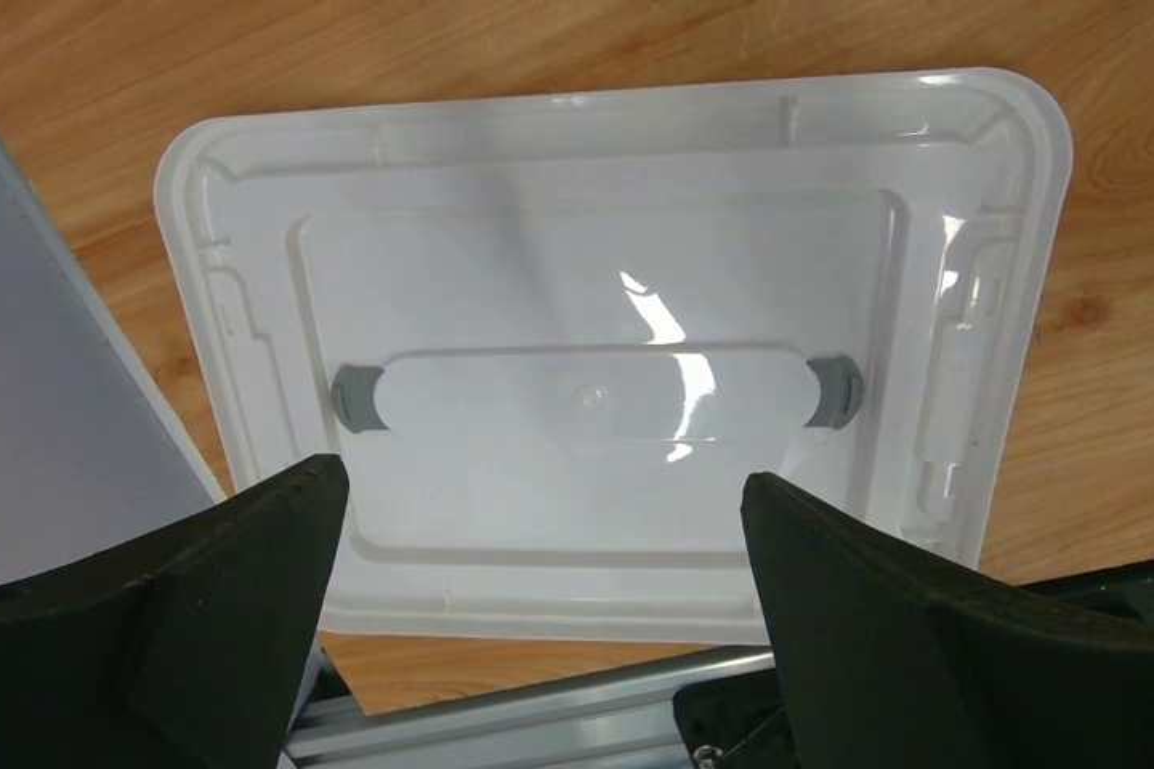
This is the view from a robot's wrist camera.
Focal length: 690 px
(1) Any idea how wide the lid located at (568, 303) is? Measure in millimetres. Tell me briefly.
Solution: Looks like 303 millimetres.
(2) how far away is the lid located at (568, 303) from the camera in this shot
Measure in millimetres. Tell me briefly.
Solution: Somewhere near 254 millimetres.
